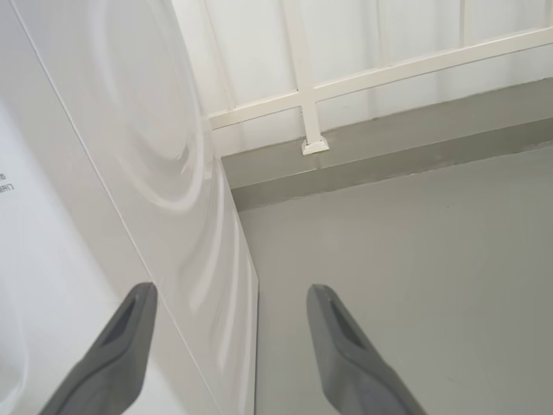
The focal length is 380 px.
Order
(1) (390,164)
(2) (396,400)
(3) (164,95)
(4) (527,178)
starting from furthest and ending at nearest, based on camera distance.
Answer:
1. (1) (390,164)
2. (4) (527,178)
3. (3) (164,95)
4. (2) (396,400)

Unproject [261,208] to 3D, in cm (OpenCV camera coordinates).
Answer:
(-4.5, 0.4, 111.0)

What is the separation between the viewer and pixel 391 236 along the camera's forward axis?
0.848m

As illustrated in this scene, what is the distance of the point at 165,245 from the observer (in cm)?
33.2

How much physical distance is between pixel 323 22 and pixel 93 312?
1.013 meters

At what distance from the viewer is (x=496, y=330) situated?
589 mm

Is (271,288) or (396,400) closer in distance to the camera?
(396,400)

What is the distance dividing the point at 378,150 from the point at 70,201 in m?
0.959

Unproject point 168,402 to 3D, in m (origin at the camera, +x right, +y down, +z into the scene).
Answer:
(-0.088, 0.160, 0.288)

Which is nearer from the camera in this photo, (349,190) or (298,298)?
(298,298)

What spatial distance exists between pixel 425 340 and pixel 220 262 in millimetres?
340

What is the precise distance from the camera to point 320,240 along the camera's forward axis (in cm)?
89.4

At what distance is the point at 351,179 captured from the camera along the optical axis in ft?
3.521

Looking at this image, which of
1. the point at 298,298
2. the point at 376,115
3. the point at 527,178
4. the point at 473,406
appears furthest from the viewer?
the point at 376,115

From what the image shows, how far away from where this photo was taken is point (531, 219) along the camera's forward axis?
2.623ft

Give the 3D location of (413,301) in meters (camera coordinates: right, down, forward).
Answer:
(0.231, 0.161, 0.672)

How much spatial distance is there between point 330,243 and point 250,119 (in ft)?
1.507

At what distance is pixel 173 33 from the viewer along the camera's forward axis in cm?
51.7

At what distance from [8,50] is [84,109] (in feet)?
0.204

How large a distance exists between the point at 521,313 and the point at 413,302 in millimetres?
151

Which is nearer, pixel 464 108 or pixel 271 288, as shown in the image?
pixel 271 288

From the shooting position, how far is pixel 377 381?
7.6cm

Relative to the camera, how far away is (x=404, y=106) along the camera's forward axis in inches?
49.20
